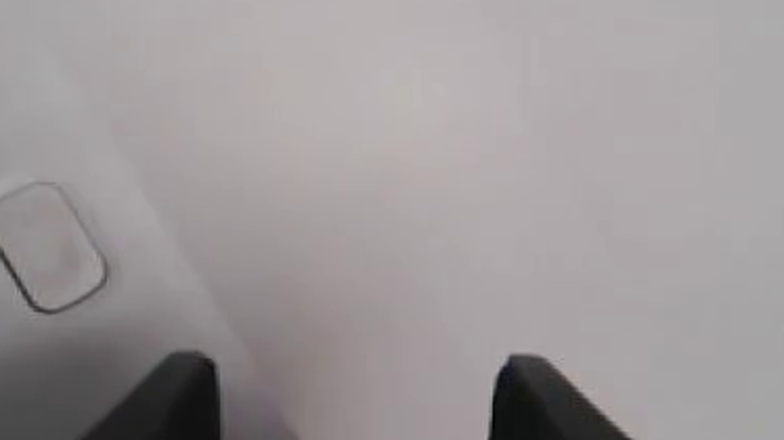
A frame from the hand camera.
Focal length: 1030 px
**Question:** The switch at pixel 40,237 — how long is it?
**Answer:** Taking its longest dimension, the switch at pixel 40,237 measures about 0.018 metres.

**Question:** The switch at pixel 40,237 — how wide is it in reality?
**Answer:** The switch at pixel 40,237 is approximately 0.011 metres in width.

